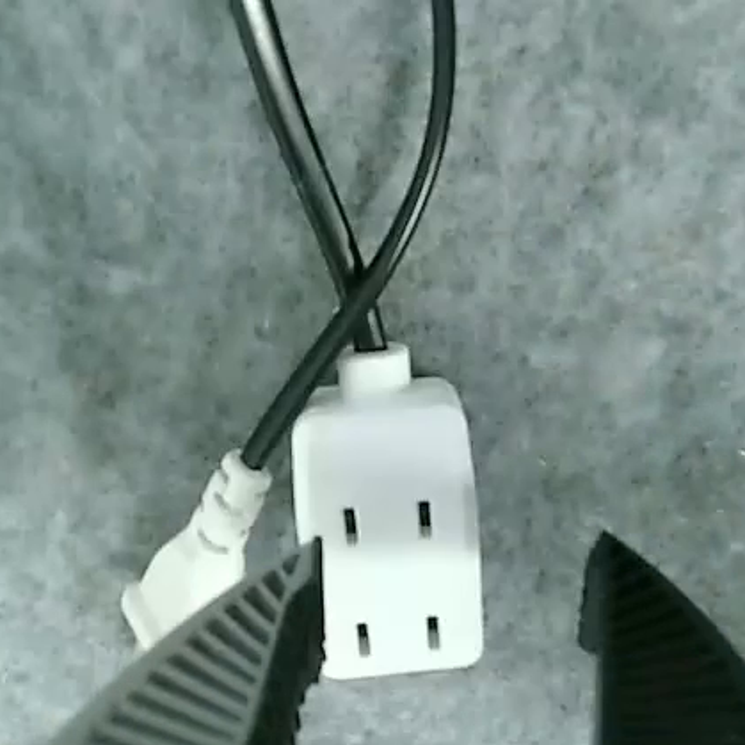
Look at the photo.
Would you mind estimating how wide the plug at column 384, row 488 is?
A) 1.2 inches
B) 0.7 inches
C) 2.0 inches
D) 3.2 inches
A) 1.2 inches

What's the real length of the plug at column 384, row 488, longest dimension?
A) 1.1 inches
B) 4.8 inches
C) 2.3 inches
C) 2.3 inches

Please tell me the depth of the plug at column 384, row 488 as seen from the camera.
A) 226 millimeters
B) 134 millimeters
B) 134 millimeters

